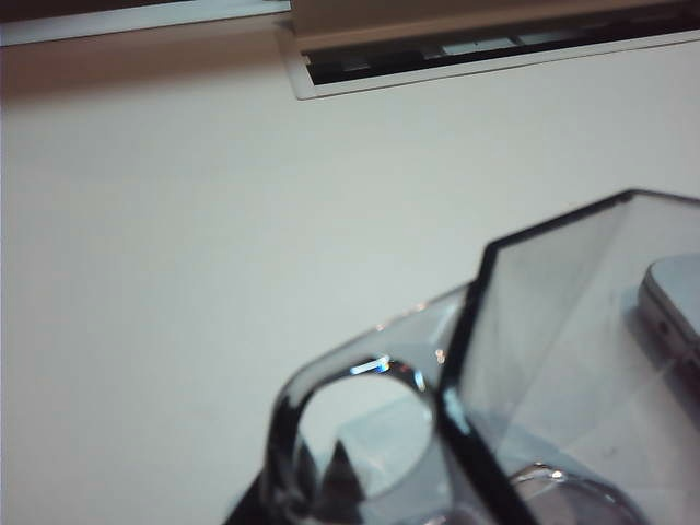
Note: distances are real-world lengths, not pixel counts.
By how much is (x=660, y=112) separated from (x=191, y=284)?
270 millimetres

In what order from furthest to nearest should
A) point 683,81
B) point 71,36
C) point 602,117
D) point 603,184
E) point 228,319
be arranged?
point 71,36
point 683,81
point 602,117
point 603,184
point 228,319

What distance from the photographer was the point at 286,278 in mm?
208

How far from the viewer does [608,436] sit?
0.547ft

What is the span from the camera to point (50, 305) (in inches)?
7.99

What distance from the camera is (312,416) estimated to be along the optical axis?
0.171m

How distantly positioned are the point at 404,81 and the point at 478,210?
128mm

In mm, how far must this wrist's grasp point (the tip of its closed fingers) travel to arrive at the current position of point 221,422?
82

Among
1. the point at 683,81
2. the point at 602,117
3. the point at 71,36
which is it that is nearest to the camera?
the point at 602,117

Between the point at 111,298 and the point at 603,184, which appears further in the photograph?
the point at 603,184

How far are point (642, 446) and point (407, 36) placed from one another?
307mm

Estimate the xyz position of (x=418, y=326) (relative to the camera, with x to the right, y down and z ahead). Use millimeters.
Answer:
(23, 24, 193)

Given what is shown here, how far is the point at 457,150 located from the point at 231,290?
5.55 inches

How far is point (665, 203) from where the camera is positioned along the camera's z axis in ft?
0.790

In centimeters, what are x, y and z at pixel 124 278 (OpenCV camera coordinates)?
(-10.0, 0.6, 21.2)

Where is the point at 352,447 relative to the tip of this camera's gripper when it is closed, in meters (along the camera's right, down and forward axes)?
(0.007, 0.022, 0.068)

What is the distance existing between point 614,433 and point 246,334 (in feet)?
0.439

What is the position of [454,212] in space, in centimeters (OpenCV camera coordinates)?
(4.5, -2.4, 23.3)

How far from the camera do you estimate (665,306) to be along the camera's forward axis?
18.6cm

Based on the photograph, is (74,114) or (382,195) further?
(74,114)

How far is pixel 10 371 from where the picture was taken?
0.182m

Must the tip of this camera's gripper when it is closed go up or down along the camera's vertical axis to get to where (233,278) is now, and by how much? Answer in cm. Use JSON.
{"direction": "up", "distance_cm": 3.2}

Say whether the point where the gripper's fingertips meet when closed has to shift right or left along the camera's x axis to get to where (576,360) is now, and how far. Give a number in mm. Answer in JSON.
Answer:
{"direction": "right", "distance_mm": 90}

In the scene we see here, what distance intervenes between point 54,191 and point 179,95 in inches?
4.03

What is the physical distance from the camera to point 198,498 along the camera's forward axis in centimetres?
15.1

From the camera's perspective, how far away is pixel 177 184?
254mm

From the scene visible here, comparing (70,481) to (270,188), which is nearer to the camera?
(70,481)
